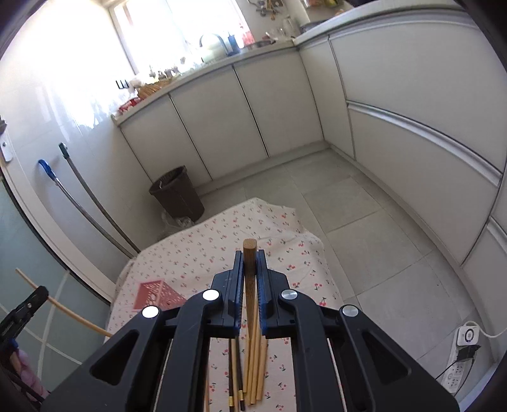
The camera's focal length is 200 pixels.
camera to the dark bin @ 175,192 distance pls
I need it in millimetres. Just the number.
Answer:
1001
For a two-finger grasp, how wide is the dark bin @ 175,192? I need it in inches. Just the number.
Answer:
8.5
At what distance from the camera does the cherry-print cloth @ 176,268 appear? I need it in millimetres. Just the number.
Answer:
493
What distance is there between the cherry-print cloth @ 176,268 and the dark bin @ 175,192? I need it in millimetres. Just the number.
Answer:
604
